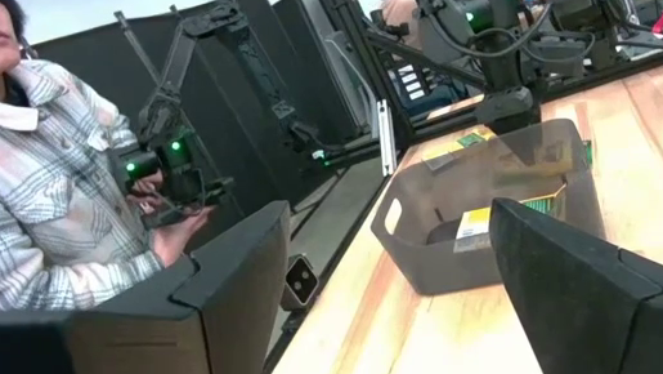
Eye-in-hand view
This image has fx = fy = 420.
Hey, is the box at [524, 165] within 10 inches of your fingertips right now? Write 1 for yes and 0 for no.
0
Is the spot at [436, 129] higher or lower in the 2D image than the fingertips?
higher
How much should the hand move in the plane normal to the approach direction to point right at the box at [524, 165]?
6.4 inches to the right, 4.2 inches down
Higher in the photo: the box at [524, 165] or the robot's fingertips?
the box at [524, 165]
